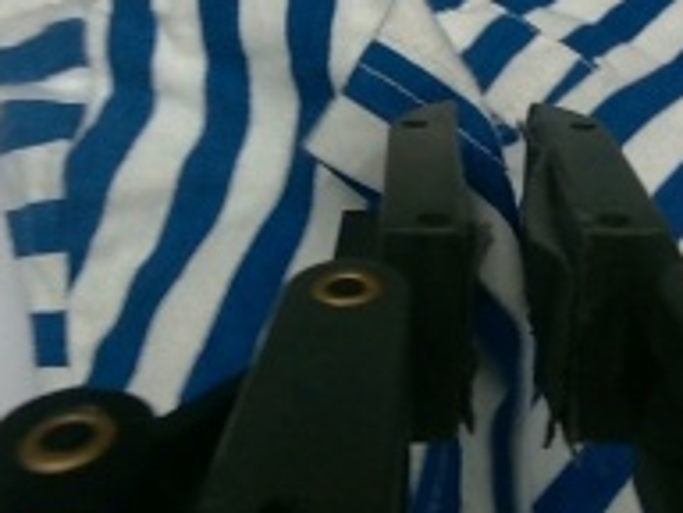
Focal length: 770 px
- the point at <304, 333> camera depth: 71 mm.
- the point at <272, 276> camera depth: 144 mm.
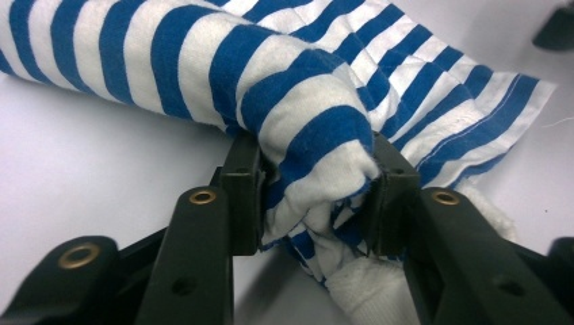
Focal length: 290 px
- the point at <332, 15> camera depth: 134 mm.
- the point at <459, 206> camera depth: 69 mm.
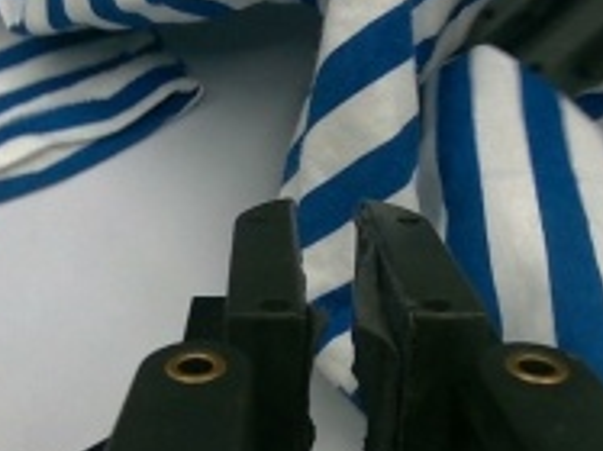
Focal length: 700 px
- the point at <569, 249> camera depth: 115 mm.
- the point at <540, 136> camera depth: 146 mm.
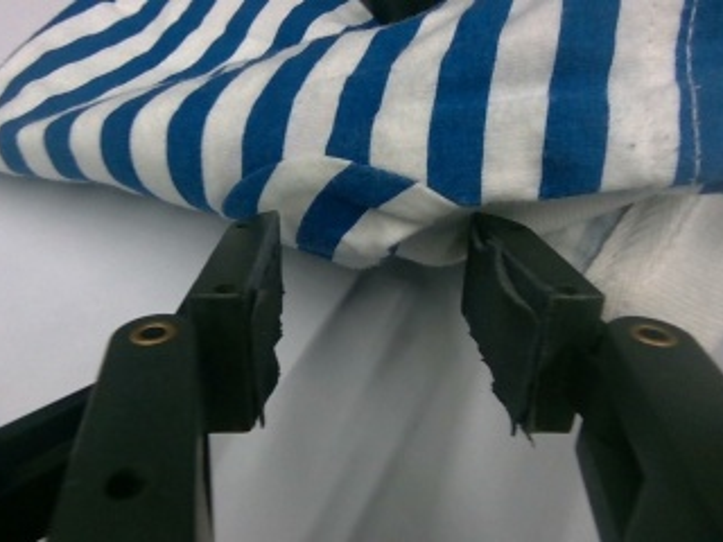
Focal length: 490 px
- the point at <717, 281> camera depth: 99 mm.
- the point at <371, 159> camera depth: 98 mm.
